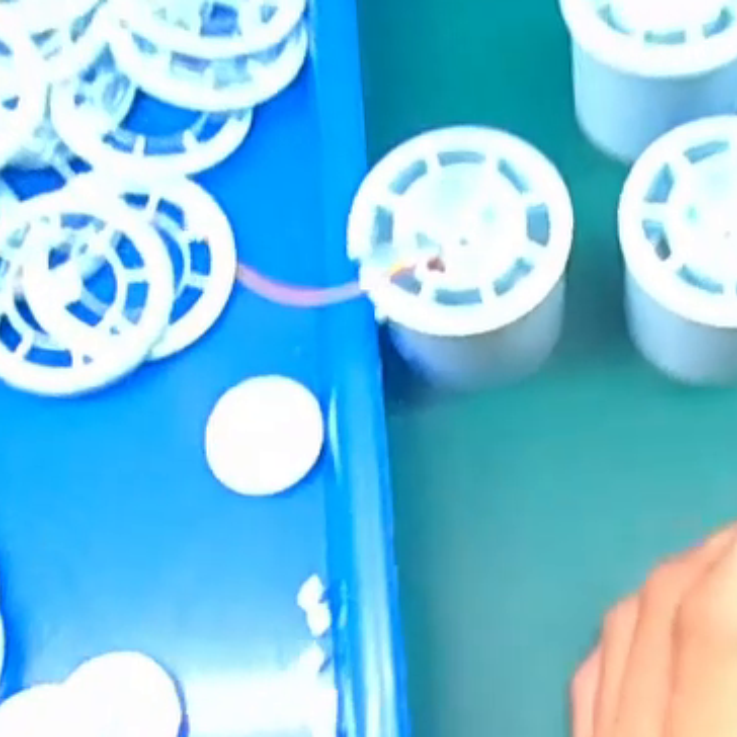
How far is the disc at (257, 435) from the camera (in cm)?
31.6
